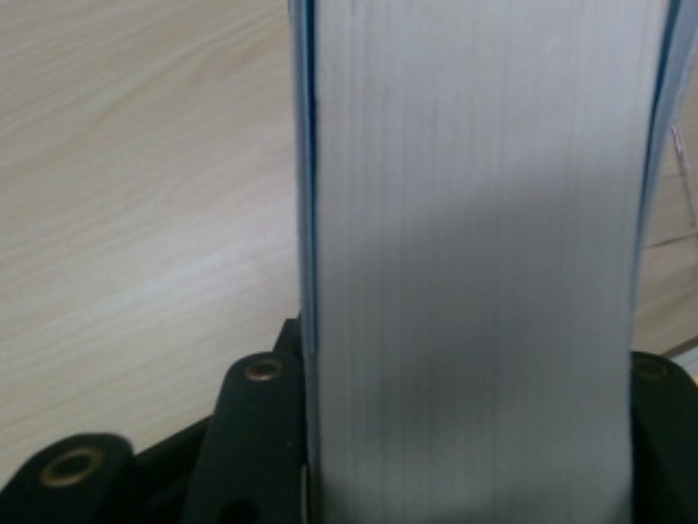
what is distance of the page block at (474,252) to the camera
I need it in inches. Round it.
2 in
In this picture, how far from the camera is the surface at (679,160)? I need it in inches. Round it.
12 in
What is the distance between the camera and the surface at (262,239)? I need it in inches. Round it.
12 in
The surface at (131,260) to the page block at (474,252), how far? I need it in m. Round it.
0.29 m
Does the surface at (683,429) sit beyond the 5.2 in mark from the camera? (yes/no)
No
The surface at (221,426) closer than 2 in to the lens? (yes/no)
No
